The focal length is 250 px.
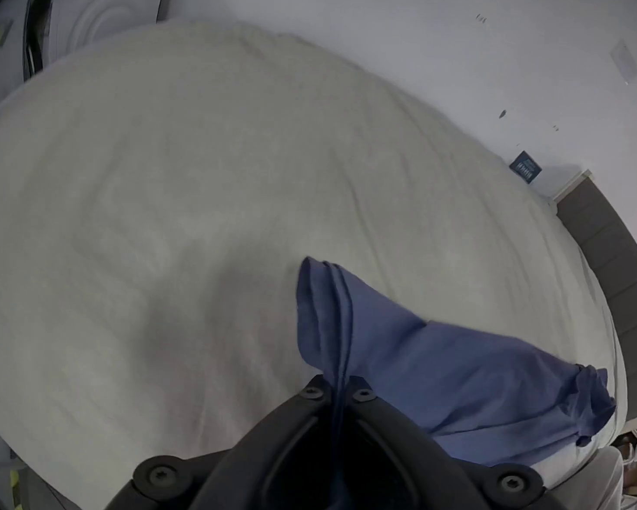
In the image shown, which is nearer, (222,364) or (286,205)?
(222,364)

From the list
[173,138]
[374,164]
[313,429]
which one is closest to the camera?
[313,429]

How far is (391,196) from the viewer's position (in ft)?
0.940

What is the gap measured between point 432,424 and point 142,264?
0.820ft

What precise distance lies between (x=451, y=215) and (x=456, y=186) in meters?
0.110

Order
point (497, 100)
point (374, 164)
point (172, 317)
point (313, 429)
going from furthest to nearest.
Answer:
point (497, 100) → point (374, 164) → point (172, 317) → point (313, 429)

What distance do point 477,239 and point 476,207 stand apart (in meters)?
0.105

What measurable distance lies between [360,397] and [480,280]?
279 millimetres

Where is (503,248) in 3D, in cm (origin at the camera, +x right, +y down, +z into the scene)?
(32.5, -1.6, 35.4)

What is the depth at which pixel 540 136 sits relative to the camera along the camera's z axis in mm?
756

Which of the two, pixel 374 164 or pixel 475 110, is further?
pixel 475 110

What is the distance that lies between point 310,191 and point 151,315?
6.97 inches

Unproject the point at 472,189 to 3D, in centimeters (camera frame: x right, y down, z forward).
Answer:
(30.7, -13.7, 42.6)

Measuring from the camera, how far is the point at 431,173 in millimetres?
378

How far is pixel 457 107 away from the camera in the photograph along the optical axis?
0.823 metres

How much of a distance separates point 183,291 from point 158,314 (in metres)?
0.023

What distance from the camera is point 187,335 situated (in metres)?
0.139

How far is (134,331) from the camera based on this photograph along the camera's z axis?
0.127 meters

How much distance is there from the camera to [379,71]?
0.802 metres

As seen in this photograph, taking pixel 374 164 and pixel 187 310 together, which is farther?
pixel 374 164

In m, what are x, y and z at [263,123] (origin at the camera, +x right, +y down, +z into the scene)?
(-0.071, -0.164, 0.278)

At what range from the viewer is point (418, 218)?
0.938 feet

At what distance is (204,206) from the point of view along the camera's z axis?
0.192m
